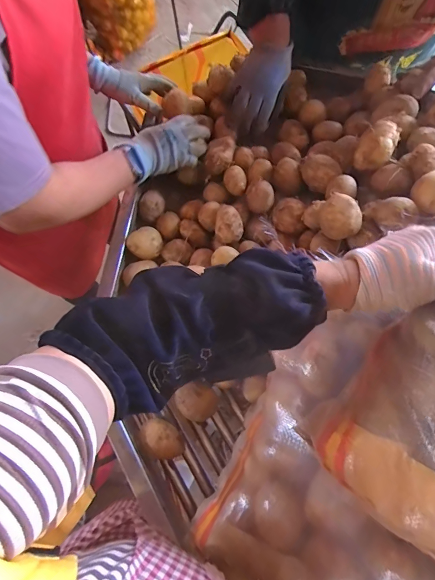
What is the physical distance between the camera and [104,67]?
0.68 metres

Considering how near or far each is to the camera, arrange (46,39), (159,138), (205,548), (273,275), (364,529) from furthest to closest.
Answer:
1. (159,138)
2. (205,548)
3. (46,39)
4. (364,529)
5. (273,275)

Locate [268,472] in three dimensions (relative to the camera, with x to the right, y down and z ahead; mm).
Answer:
(58, 205, 401)

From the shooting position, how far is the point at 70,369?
25.2cm

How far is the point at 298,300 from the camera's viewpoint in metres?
0.28

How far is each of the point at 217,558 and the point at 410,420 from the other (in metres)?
0.32

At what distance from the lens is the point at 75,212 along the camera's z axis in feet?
1.67

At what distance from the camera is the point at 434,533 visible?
0.863 ft

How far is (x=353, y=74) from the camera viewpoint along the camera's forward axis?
0.80 metres

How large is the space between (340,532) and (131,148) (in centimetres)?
58.9

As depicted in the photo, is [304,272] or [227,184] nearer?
[304,272]

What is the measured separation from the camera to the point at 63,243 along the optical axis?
855mm

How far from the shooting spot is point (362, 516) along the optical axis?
345 millimetres

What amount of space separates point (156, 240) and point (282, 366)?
1.088 ft

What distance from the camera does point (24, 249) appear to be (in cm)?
80.4

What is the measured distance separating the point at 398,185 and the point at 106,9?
5.312 ft

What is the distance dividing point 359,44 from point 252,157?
32.7 cm

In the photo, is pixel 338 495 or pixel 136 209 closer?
pixel 338 495

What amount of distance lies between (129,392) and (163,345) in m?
0.04

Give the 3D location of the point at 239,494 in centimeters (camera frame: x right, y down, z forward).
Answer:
(2.6, 24.4, 42.6)

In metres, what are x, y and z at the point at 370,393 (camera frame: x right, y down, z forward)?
(0.136, 0.092, 0.316)

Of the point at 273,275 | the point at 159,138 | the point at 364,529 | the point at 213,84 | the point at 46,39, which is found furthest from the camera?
the point at 213,84

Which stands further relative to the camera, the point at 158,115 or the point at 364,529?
the point at 158,115
